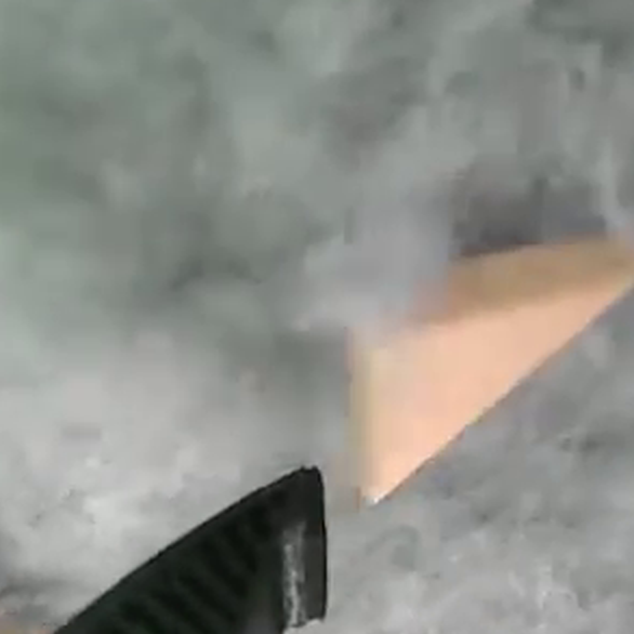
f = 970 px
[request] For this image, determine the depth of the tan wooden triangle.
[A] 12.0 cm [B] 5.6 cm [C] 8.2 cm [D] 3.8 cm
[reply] [A]
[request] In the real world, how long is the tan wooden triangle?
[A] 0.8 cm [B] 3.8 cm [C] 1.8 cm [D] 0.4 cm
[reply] [B]
